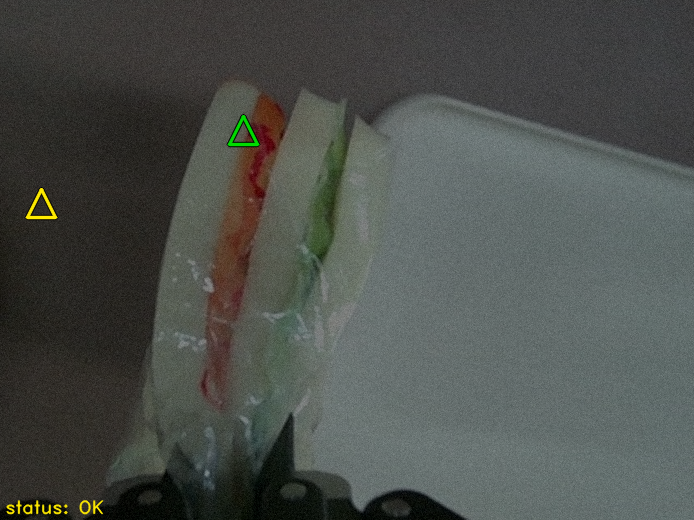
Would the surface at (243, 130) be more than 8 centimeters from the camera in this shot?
Yes.
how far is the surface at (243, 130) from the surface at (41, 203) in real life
21.0 centimeters.
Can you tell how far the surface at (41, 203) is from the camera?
33.1 centimeters.
